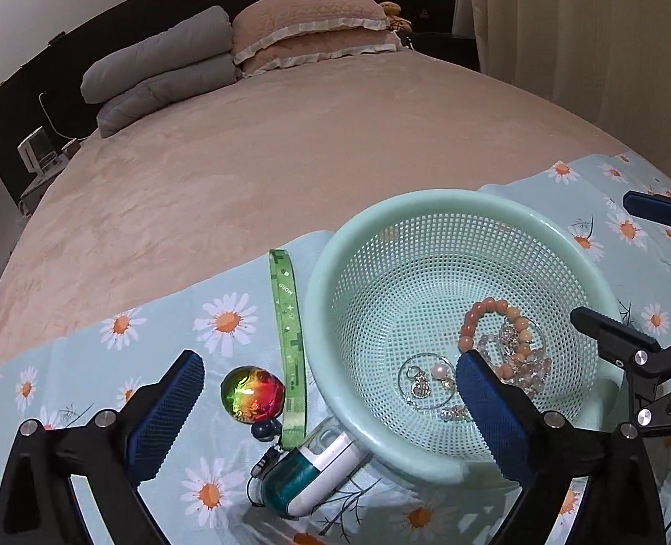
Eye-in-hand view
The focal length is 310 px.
Comparing the surface at (536, 88) and the surface at (456, 184), the more distant object is the surface at (536, 88).
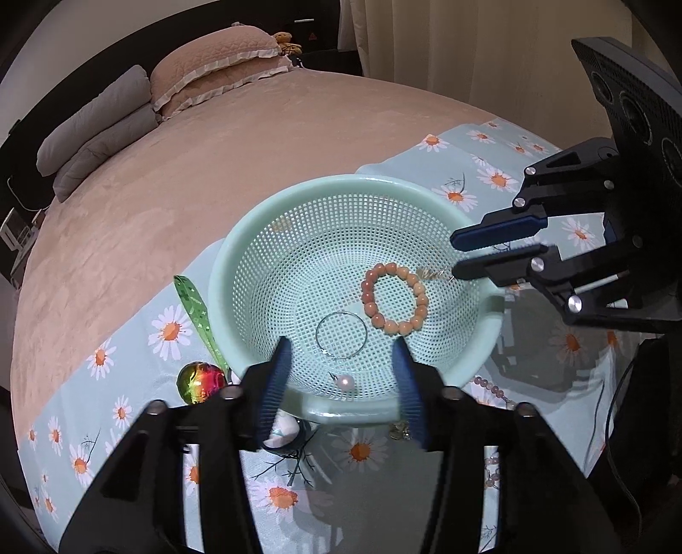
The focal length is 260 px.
Comparing the surface at (271, 157) and the surface at (309, 68), the more distant object is the surface at (309, 68).
